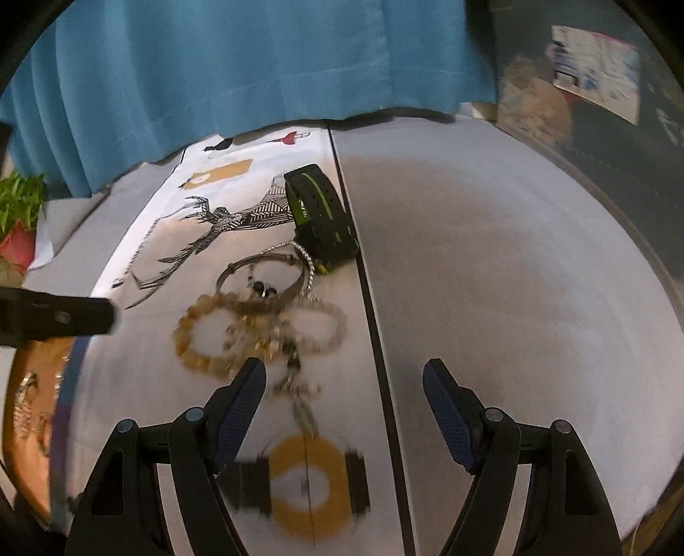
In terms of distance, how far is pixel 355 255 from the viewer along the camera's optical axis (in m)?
0.187

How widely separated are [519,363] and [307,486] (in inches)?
5.22

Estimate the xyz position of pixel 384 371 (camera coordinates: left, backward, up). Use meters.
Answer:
(-0.022, -0.135, -0.044)

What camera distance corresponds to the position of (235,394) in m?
0.082

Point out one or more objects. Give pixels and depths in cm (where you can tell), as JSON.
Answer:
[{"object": "pale bead bracelet", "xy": [329, 325]}, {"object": "white printed cloth", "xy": [180, 240], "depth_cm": 24.0}, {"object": "black-and-green wristband", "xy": [319, 214], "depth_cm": 15.3}, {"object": "silver bangle", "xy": [265, 278]}, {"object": "potted plant", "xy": [19, 214]}, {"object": "blue curtain", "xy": [240, 64]}]

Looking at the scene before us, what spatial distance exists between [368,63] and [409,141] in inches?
6.14

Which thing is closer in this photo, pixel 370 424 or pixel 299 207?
pixel 370 424

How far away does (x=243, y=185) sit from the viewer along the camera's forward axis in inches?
11.78

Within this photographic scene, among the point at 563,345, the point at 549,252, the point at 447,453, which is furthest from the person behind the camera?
the point at 549,252

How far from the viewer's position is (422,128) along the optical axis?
390mm

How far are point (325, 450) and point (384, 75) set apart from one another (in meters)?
0.490

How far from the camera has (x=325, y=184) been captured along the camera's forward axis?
0.152 m

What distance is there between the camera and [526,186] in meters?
0.246

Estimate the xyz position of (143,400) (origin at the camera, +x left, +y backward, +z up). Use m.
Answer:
(0.136, -0.129, -0.076)

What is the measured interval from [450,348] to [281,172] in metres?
0.285

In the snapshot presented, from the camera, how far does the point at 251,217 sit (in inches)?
9.56

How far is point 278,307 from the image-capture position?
0.168 metres

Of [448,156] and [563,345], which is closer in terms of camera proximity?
[563,345]
